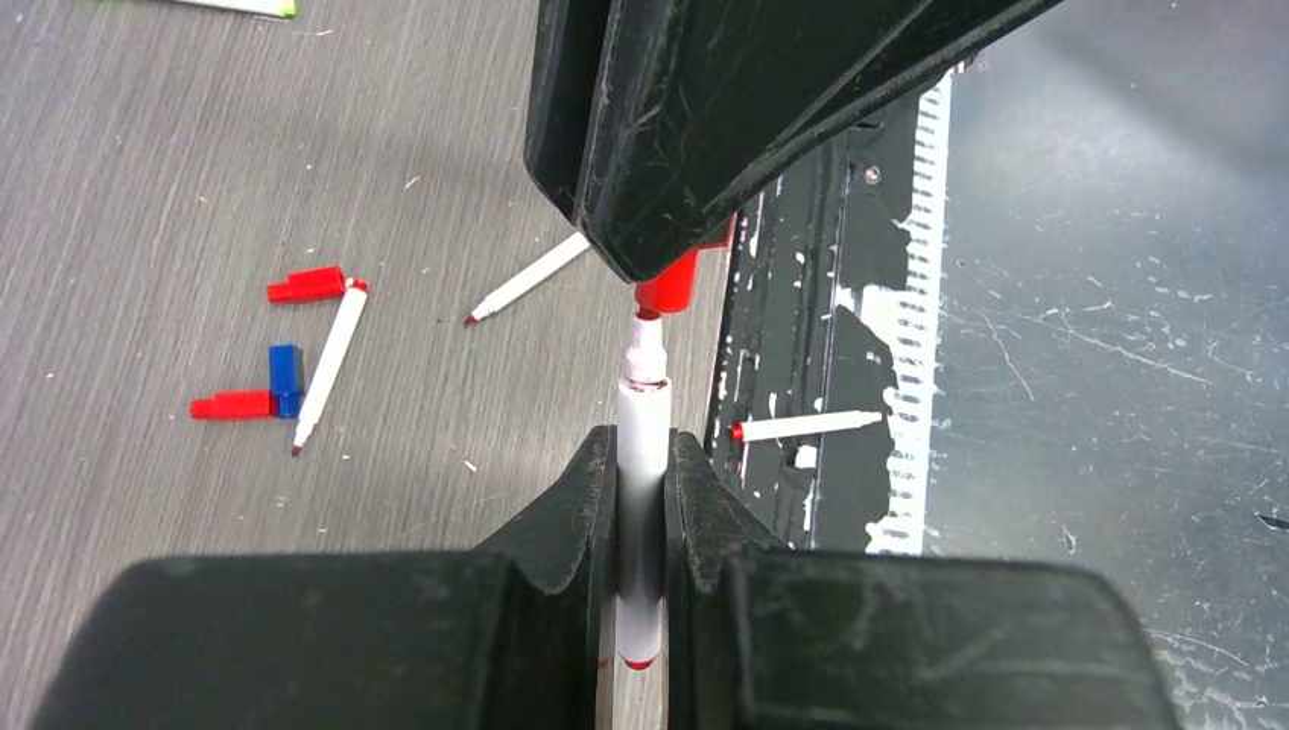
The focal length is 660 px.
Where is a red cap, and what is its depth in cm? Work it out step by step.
Pixel: (310, 285)
Edge pixels: (268, 291), (344, 280)
Size in the image = √((344 − 268)² + (291 − 280)²) = 77 px
Real size ≈ 3.5 cm
Distance from the camera = focal length × real size / size in the image = 660 × 3.5 / 77 = 30.0 cm
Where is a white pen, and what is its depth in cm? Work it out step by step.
Pixel: (356, 288)
Edge pixels: (297, 455), (359, 280)
Size in the image = √((359 − 297)² + (455 − 280)²) = 186 px
Real size ≈ 8.7 cm
Distance from the camera = focal length × real size / size in the image = 660 × 8.7 / 186 = 30.9 cm
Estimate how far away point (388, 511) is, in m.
0.31
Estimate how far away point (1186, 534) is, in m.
0.40
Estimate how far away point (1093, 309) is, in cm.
41.4
